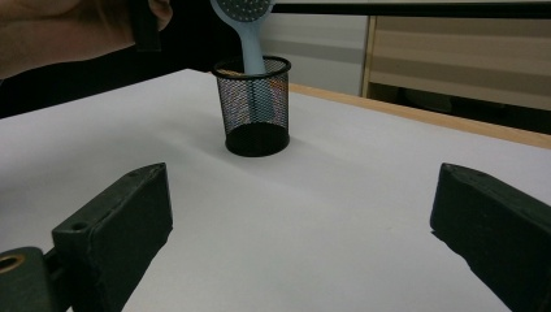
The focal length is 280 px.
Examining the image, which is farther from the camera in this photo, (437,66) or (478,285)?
(437,66)

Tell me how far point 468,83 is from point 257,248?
1367mm

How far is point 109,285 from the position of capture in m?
0.061

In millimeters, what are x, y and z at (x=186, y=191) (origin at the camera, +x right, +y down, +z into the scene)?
(-89, 36, 285)

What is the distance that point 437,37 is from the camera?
1.207 m

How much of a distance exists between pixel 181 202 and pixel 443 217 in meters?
0.234

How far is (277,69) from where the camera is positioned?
338mm

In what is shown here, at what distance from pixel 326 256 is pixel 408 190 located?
0.116 meters

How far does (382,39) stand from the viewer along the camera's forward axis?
53.43 inches

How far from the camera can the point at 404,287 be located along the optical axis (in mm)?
186

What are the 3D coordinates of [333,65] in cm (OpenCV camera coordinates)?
(32.0, -49.5, 155.1)

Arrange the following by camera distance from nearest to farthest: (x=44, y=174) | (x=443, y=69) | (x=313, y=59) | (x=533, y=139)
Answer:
(x=44, y=174), (x=533, y=139), (x=443, y=69), (x=313, y=59)

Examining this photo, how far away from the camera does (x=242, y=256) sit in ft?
0.701

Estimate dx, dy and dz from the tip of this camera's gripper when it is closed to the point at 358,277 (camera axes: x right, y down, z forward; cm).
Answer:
(4.8, 7.8, 8.2)

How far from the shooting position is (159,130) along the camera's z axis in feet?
1.348

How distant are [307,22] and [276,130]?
141.4 cm

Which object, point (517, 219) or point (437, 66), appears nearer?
point (517, 219)

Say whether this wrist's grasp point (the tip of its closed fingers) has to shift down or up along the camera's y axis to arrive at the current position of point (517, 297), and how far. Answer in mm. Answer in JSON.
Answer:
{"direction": "down", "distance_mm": 26}

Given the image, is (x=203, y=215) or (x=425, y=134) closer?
(x=203, y=215)

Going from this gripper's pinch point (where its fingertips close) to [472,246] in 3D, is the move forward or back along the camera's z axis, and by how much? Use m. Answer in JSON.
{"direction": "back", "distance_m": 0.036}

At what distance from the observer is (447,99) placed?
5.642ft

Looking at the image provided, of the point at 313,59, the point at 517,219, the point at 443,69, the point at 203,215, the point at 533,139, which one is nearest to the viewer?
the point at 517,219

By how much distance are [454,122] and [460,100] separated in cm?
163.9

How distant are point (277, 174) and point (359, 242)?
4.51 inches

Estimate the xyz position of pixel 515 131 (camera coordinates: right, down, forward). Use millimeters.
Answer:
(340, -34, 397)

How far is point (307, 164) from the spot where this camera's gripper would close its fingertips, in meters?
0.208

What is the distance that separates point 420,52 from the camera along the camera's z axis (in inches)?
50.44
